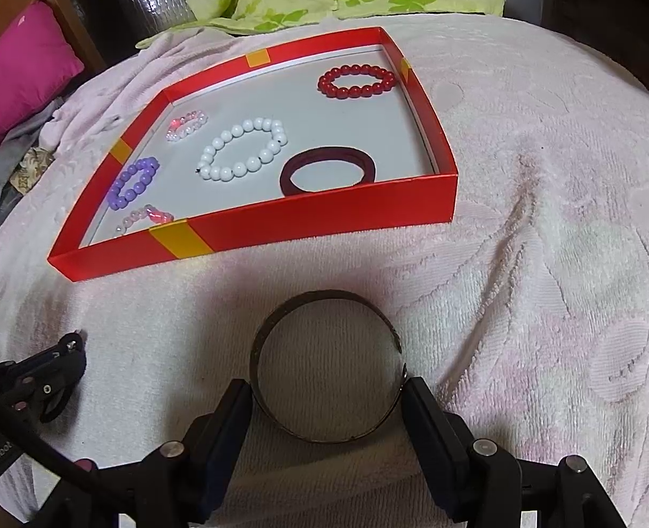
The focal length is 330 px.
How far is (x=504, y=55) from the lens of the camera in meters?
0.278

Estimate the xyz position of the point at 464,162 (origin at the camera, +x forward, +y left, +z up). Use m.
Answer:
(0.176, -0.082, 0.062)

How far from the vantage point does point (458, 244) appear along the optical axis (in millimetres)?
142

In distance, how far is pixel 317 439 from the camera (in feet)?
0.354

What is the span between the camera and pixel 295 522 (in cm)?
9.1

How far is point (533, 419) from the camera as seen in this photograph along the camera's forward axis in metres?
0.092

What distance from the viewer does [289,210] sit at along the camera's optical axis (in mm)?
146

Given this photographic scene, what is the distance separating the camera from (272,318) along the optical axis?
0.138 metres

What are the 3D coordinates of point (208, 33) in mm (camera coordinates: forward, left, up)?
(501, 223, 461)

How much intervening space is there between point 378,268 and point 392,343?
35 mm

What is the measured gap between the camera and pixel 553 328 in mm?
109

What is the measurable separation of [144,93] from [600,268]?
0.641 meters

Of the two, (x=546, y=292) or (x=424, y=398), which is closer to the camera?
(x=424, y=398)

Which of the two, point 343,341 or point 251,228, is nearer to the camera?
point 343,341

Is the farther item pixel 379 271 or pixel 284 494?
pixel 379 271

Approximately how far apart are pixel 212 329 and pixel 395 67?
25.4 cm

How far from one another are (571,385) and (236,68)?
40.0 cm
